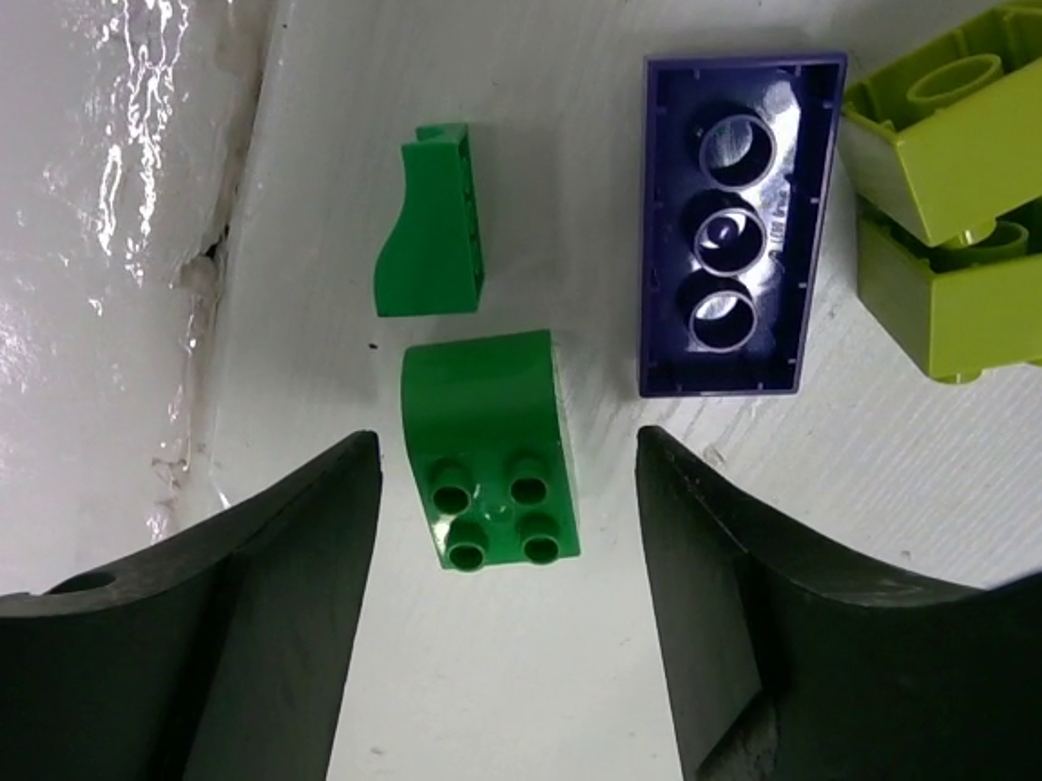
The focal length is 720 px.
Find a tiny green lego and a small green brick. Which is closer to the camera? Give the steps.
Tiny green lego: at (479, 399), depth ≈ 14.4 cm
Small green brick: at (986, 124), depth ≈ 9.9 cm
Depths: 9.9 < 14.4
Closer to the camera: small green brick
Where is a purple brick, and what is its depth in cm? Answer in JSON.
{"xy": [740, 129], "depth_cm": 12.1}
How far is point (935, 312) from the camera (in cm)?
11.3
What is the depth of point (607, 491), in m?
0.172
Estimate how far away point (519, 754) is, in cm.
22.5
